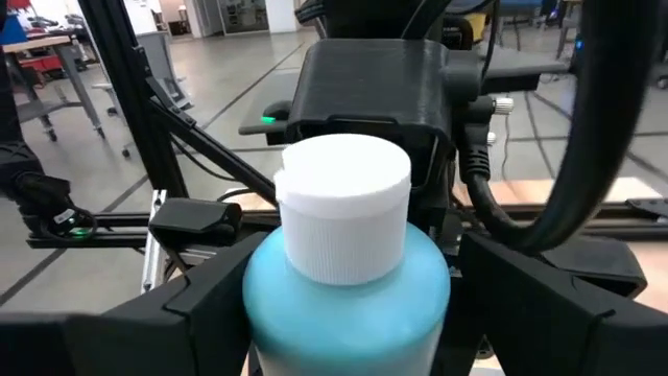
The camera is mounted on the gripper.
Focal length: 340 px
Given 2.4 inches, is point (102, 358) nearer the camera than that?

Yes

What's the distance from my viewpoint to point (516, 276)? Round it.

Around 3 inches.

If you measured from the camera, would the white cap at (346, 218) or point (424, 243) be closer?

The white cap at (346, 218) sits closer.

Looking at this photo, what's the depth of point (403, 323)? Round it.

That's 3 inches.

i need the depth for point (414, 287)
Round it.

About 3 inches from the camera.

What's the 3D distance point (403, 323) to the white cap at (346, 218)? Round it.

Just about 1 inch.

